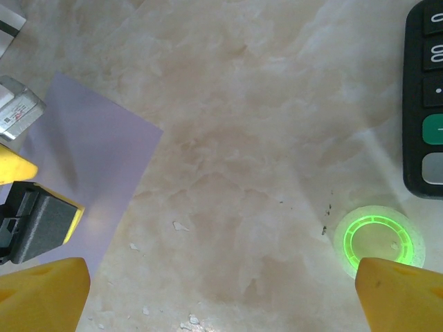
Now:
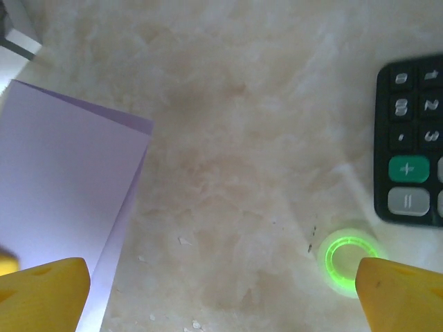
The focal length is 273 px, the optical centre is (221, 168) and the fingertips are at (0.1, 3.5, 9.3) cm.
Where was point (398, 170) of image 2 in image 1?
[435, 131]
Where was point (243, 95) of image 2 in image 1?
[244, 57]
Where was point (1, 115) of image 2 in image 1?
out of view
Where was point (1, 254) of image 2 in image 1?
out of view
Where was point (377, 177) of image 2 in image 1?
[407, 142]
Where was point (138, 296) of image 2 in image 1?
[131, 288]
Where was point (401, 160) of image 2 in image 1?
[439, 119]
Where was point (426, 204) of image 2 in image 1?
out of view
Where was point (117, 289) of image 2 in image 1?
[108, 280]
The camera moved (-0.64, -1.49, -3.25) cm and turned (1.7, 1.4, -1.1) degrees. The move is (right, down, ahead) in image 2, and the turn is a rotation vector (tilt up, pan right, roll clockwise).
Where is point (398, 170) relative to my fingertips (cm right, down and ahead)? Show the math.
Match in image 1: (435, 131)
Lens distortion: small
Corrected for the turn = (435, 131) rotated by (-1.7, -1.4, 1.1) degrees = (424, 144)
Disparity in x = 424 - 398 = 26 px
Pixels from centre = 424 - 221 = 203 px
Depth = (focal length * move right - pixels from centre * move ahead) / disparity = (273 * (-0.64) - 203 * (-3.25)) / 26 = (-174.72 - (-659.75)) / 26 = 485.03 / 26 = 18.7 cm
Right of the camera = (x - centre x) * depth / focal length = (398 - 221) * 18.7 / 273 = 12.1 cm
Down from the camera = (y - centre y) * depth / focal length = (170 - 168) * 18.7 / 273 = 0.1 cm
From the fingertips = (right, down, depth) - fingertips = (12.1, 0.1, 18.7) - (0.1, 3.5, 9.3) = (12.0, -3.4, 9.4) cm
Would the fingertips close on that exact spot? no
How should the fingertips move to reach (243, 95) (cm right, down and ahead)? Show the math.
Match in image 1: (244, 57)
Lens distortion: small
Corrected for the turn = (244, 57) rotated by (-1.7, -1.4, 1.1) degrees = (239, 67)
Disparity in y = 67 - 95 = -28 px
Pixels from centre = 67 - 168 = -101 px
Depth = (focal length * move down - pixels from centre * move ahead) / disparity = (273 * (-1.49) - (-101) * (-3.25)) / (-28) = (-406.77 - 328.25) / (-28) = -735.02 / (-28) = 26.3 cm
Right of the camera = (x - centre x) * depth / focal length = (243 - 221) * 26.3 / 273 = 2.1 cm
Down from the camera = (y - centre y) * depth / focal length = (95 - 168) * 26.3 / 273 = -7.0 cm
From the fingertips = (right, down, depth) - fingertips = (2.1, -7.0, 26.3) - (0.1, 3.5, 9.3) = (2.0, -10.5, 17.0) cm
Would the fingertips close on that exact spot? no
